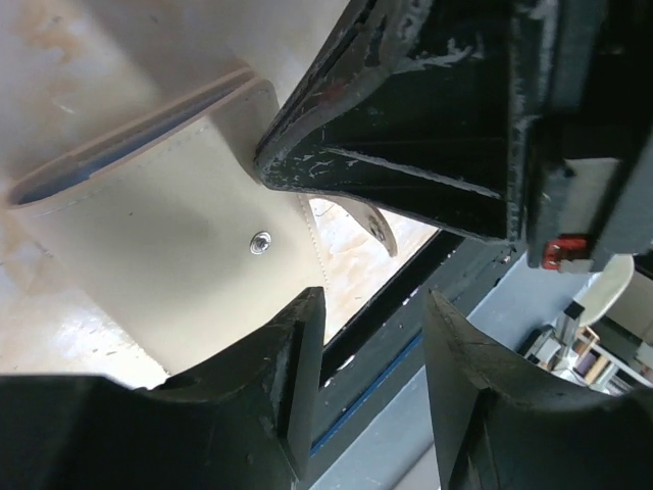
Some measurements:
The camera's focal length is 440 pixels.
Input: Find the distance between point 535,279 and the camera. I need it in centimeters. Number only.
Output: 48.8
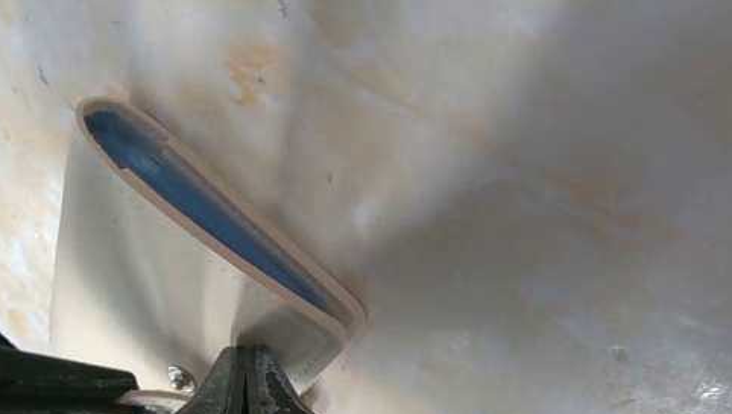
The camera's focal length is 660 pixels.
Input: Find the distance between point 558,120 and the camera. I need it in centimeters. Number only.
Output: 9.5
